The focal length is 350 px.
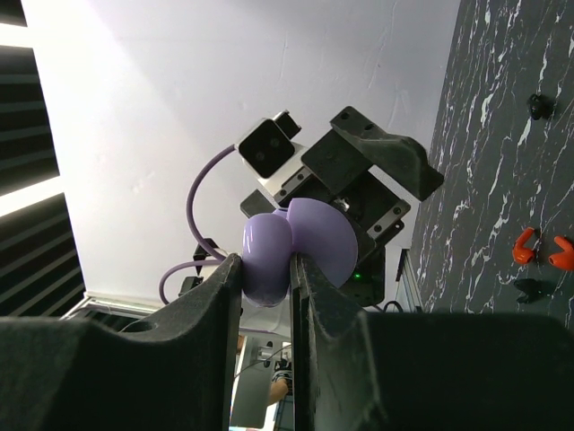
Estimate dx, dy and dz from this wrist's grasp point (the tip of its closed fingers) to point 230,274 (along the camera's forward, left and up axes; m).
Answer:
(-0.036, 0.010, -0.001)

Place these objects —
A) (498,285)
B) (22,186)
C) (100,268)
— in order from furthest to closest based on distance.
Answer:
(22,186)
(100,268)
(498,285)

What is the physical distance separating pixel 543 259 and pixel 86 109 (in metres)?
0.958

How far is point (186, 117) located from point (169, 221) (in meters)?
0.288

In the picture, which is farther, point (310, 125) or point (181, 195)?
point (181, 195)

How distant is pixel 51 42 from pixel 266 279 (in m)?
0.964

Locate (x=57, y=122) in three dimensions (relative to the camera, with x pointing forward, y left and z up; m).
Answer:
(0.890, 0.586, 0.245)

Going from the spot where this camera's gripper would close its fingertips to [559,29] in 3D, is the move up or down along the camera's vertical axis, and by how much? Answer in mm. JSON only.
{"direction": "up", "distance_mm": 183}

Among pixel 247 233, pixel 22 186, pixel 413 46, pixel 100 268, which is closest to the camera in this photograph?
pixel 247 233

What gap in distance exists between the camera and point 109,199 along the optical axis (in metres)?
0.956

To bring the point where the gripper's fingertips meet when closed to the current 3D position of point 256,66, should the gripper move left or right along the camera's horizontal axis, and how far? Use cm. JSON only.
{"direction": "left", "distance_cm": 5.9}

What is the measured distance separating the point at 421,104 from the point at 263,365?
3.027ft

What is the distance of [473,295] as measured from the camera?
16.71 inches

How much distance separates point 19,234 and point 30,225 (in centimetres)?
8.4

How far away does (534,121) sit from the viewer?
1.075 feet

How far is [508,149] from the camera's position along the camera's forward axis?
37.5 cm

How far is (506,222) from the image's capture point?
14.28 inches

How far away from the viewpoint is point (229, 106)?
2.605ft

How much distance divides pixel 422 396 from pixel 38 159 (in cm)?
257.9

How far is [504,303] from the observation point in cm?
34.6

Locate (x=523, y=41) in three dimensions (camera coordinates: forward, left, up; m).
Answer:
(0.370, -0.250, 0.188)

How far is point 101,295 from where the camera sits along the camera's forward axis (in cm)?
111.2

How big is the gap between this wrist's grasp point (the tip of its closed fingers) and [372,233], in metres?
0.141

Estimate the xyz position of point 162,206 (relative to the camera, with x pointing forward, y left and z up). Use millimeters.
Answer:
(934, 331, 31)

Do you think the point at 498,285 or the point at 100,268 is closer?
the point at 498,285

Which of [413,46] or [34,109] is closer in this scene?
[413,46]

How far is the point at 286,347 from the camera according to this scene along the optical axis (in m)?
1.194
